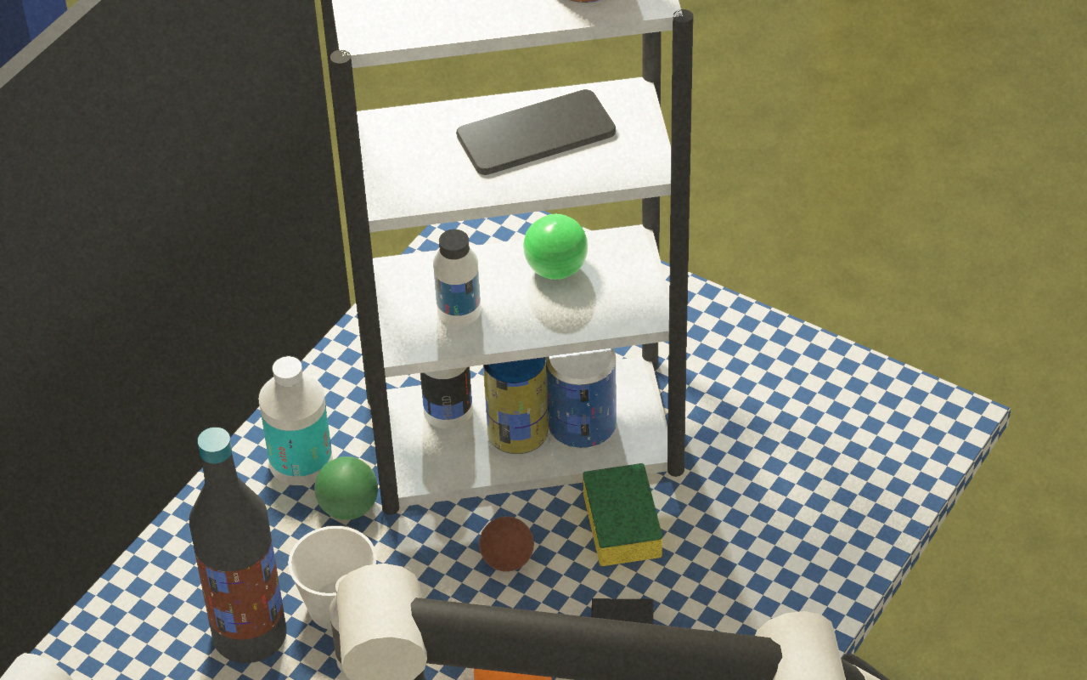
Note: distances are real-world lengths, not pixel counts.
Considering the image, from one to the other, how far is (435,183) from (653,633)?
538mm

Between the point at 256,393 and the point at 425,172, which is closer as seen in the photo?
the point at 425,172

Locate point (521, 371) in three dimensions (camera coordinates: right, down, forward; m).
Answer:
(-0.022, 0.033, 2.672)

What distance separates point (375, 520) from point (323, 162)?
0.642 meters

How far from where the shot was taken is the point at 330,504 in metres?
2.680

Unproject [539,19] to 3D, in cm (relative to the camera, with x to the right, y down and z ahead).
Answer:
(-0.3, -28.6, 229.8)

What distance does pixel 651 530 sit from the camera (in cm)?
265.2

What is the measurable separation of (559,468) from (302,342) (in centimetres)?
69.4

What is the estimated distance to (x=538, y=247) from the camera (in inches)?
102.50

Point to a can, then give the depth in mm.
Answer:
(516, 405), 2693 mm

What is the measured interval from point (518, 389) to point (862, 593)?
41.1 cm

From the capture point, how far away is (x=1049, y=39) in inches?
165.07

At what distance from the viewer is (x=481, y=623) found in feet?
6.974

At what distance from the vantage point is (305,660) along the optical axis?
8.519ft

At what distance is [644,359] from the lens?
2842 millimetres

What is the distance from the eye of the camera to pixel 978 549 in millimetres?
3482

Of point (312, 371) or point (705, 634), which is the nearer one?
point (705, 634)

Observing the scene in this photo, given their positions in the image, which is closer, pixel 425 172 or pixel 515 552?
pixel 425 172
